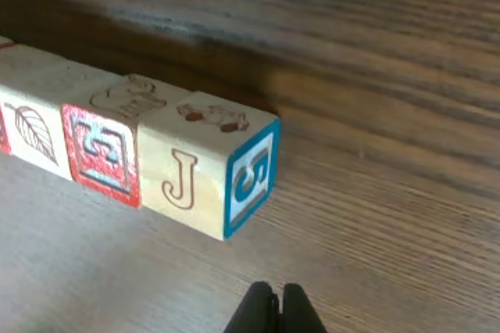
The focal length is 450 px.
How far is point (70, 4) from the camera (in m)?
0.162
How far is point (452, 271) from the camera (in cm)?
13.2
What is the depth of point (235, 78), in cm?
14.0
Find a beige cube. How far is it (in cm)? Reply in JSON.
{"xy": [209, 139], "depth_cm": 12.0}
